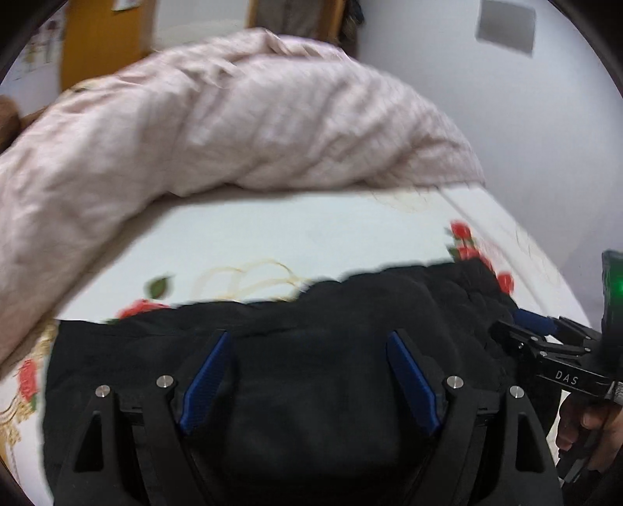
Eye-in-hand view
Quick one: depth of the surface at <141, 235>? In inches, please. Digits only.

12.2

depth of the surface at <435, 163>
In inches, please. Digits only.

17.3

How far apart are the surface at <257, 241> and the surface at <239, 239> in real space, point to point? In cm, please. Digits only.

2.7

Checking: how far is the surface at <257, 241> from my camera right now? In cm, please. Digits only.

32.7

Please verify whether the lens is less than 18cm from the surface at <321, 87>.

Nope

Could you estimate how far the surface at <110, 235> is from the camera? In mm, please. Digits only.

266

